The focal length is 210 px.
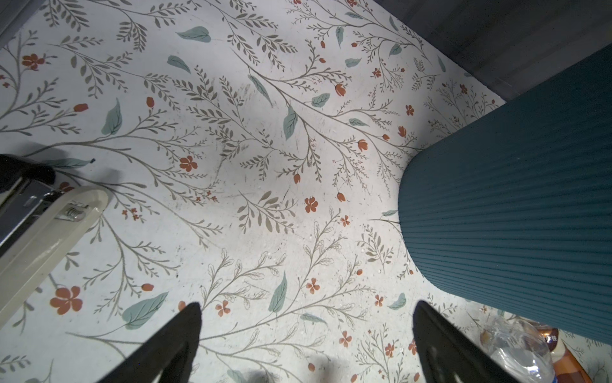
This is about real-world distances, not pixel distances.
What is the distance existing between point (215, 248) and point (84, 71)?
0.185 meters

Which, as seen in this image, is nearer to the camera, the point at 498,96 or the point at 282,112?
the point at 282,112

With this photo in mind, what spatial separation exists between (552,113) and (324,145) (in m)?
0.186

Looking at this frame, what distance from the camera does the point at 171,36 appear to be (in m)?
0.220

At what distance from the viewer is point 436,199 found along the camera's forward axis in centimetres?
22.9

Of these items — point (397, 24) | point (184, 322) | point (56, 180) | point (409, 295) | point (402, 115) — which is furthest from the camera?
point (397, 24)

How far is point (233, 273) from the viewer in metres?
0.200

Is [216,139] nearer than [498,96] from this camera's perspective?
Yes

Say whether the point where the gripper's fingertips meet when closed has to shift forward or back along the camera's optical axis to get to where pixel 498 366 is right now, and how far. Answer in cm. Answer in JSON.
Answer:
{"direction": "back", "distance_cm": 3.1}

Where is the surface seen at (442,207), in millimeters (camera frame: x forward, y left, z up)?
(220, -140, -15)

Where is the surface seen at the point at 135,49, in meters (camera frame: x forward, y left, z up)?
(0.206, 0.164, 0.127)

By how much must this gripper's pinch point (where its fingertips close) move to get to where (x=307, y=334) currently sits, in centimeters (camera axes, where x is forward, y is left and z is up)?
(11.9, -0.2, -8.1)

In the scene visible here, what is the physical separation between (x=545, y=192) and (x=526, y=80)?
16.75 inches

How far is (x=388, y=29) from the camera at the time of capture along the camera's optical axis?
1.111ft

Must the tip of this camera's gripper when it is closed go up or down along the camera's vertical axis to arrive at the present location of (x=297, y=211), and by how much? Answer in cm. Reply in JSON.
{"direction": "up", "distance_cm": 3.1}

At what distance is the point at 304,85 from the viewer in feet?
0.870

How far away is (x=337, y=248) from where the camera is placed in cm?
24.1

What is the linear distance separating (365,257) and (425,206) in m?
0.087

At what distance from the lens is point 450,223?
8.36 inches

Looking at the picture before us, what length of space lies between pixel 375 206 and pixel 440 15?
333mm

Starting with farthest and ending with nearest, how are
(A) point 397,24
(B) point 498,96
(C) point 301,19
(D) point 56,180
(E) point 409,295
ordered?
(B) point 498,96, (A) point 397,24, (C) point 301,19, (E) point 409,295, (D) point 56,180

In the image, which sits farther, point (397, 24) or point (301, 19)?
point (397, 24)

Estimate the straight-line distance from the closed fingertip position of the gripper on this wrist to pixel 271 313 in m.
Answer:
0.129

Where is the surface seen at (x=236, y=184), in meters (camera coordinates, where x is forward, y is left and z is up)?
(0.216, 0.070, 0.007)

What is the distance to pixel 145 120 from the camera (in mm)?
198

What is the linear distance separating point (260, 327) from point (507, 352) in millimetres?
313

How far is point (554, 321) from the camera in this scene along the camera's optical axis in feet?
0.565
